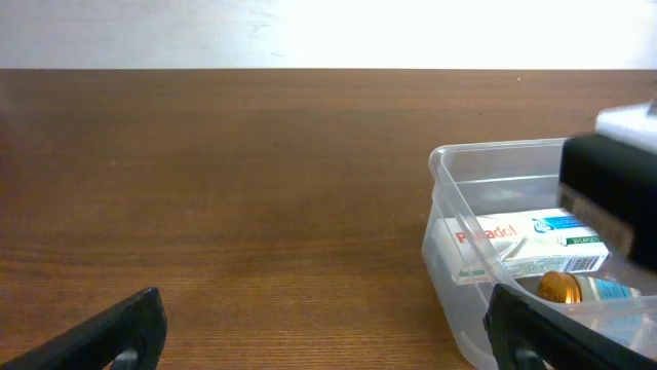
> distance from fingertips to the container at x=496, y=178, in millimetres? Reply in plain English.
The fingertips are 214 mm from the container at x=496, y=178.
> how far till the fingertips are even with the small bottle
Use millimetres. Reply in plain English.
99 mm in the pointing direction.
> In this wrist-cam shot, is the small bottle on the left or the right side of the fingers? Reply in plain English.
Right.
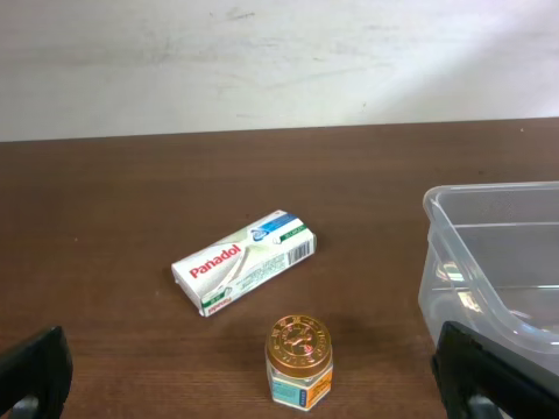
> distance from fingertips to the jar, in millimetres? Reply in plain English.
The fingertips are 138 mm from the jar.
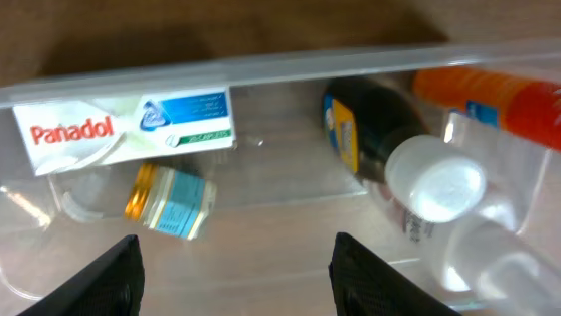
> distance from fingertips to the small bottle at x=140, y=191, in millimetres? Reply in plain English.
The fingertips are 122 mm from the small bottle at x=140, y=191.
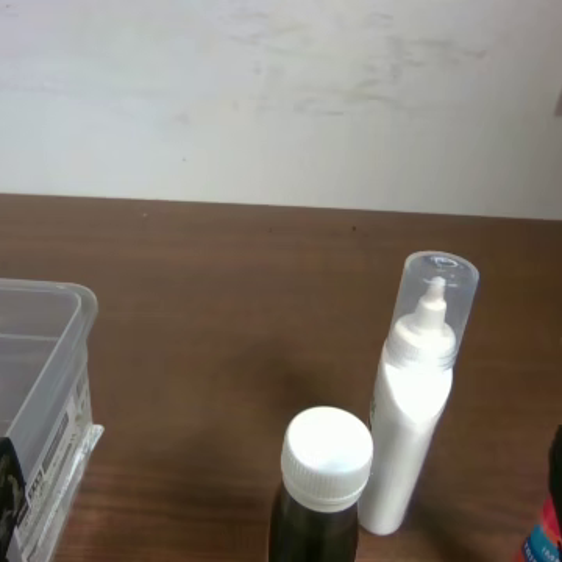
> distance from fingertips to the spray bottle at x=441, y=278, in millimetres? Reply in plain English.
The fingertips are 137 mm from the spray bottle at x=441, y=278.
